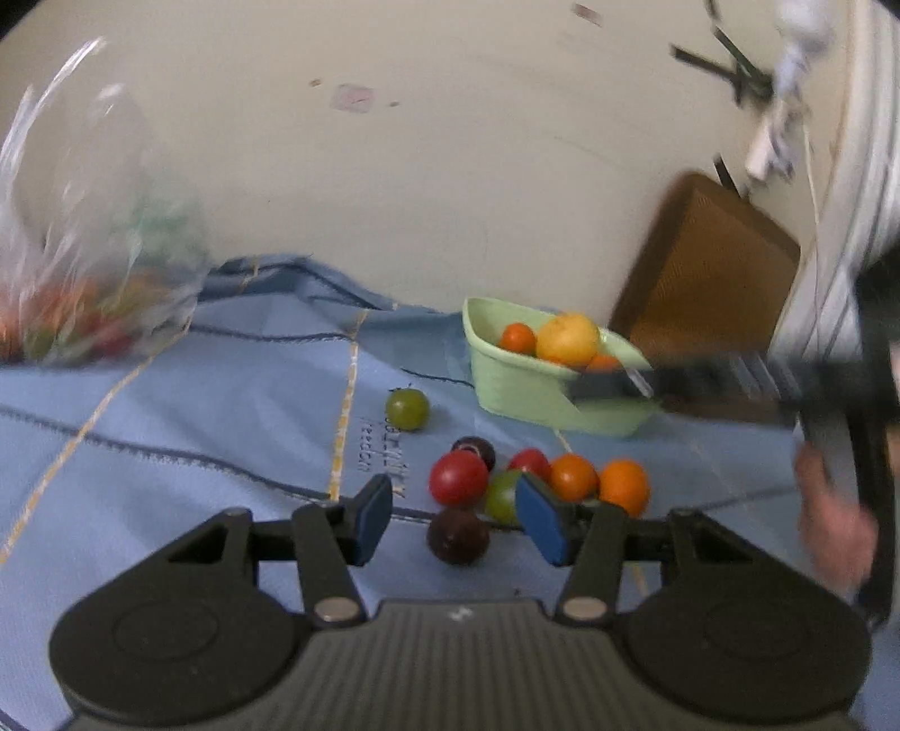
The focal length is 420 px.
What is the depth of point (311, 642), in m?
0.049
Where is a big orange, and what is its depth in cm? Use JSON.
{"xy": [623, 478], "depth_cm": 22.1}
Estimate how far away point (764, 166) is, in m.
0.387
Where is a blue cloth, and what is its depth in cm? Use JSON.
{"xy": [232, 417], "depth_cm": 22.3}
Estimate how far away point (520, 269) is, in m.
0.448
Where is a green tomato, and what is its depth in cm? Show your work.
Location: (408, 409)
Opposite edges: (385, 409), (429, 409)
Span in pixels = 429 - 385 = 44 px
Real span ~ 2.7 cm
Distance from the camera = focal length * real span / span in pixels = 420 * 2.7 / 44 = 25.8 cm
